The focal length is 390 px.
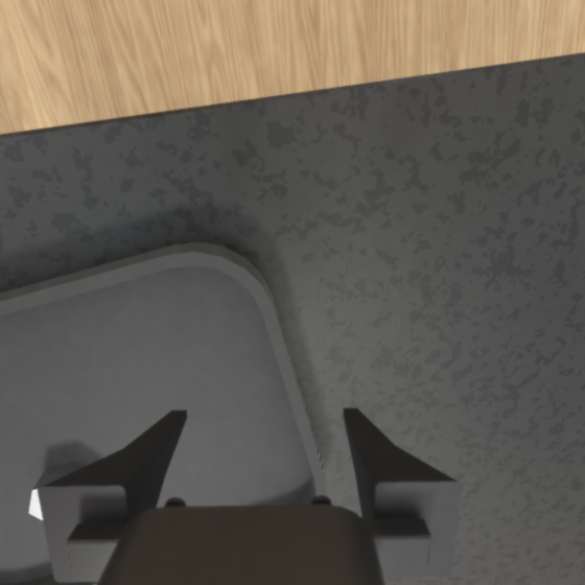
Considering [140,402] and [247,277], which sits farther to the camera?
[140,402]

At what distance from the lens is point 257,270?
0.214 m

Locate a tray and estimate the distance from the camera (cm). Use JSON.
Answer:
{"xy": [144, 371], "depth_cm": 22.6}

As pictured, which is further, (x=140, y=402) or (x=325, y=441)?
(x=325, y=441)

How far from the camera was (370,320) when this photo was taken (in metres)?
0.234

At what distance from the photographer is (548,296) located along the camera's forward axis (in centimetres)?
24.2

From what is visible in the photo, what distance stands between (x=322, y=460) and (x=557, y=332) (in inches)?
6.96

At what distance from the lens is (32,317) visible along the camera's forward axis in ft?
0.679

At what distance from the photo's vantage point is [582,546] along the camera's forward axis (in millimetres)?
340

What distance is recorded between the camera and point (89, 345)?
216mm

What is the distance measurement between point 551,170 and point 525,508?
26.4 centimetres

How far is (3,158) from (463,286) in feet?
0.816

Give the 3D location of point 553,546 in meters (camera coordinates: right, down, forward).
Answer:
(0.224, 0.219, 0.335)

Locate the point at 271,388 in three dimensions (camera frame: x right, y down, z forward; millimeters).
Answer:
(-13, 59, 240)

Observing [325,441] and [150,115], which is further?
[325,441]

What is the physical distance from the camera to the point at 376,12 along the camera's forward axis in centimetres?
80.6

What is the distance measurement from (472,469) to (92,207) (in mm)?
307

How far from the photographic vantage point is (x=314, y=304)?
0.226m
